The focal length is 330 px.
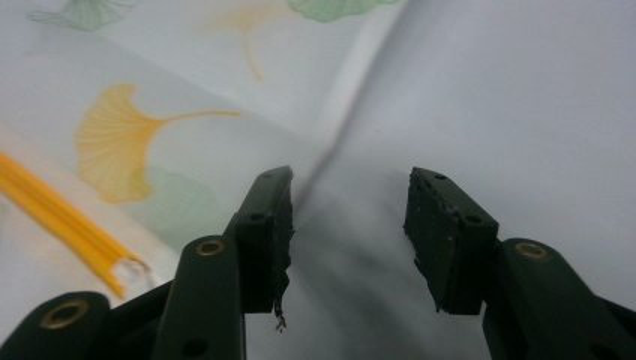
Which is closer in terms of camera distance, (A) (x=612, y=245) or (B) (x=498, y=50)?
(A) (x=612, y=245)

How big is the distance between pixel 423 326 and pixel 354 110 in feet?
0.275

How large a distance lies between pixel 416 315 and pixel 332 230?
0.038 metres

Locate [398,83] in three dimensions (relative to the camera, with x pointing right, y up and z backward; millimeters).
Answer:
(35, 42, -142)

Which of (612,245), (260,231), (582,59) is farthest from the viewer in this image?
(582,59)

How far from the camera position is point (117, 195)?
0.122 metres

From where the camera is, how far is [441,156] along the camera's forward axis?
0.125 meters

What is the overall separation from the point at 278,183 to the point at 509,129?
3.89 inches

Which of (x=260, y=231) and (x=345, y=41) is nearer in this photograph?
(x=260, y=231)

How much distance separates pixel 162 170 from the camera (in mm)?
126

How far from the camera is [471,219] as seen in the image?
71 mm

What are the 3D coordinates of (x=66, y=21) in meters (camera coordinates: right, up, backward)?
(-0.131, 0.083, -0.170)

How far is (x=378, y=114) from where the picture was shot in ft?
0.440

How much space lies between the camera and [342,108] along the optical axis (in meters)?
0.136

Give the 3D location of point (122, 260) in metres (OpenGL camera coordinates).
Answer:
(-0.067, -0.028, -0.111)

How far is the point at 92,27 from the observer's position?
0.167 meters

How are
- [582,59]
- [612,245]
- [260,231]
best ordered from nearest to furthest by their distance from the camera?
1. [260,231]
2. [612,245]
3. [582,59]

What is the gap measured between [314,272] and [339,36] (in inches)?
4.37

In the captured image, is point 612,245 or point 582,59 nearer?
point 612,245

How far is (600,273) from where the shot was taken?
0.343 ft

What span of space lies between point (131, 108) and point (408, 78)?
12.2 centimetres

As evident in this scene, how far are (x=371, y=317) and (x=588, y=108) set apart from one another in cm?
12.4

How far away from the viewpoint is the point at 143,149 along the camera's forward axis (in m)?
0.131
